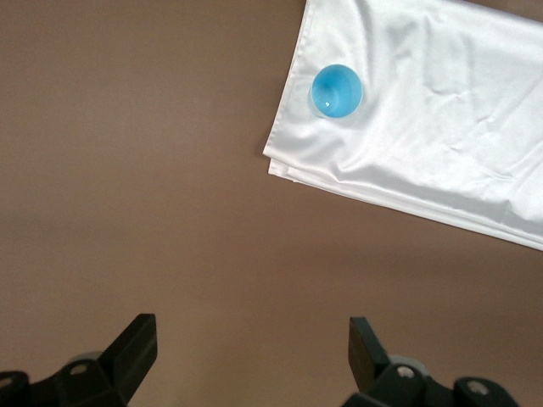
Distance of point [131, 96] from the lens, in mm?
556 millimeters.
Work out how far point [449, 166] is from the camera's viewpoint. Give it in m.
0.566 meters.
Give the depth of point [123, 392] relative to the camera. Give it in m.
0.121 meters.
